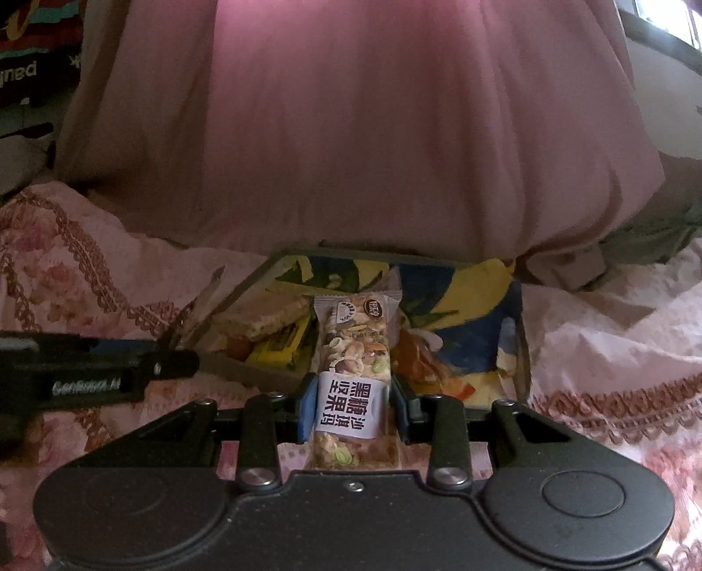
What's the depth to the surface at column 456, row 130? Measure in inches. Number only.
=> 17.0
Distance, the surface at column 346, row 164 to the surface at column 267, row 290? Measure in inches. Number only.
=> 11.0
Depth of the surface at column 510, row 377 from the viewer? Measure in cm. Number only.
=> 28.9
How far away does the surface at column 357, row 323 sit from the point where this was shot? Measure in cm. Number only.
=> 15.5
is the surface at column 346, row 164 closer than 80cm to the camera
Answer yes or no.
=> Yes
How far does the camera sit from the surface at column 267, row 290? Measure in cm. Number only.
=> 47.5
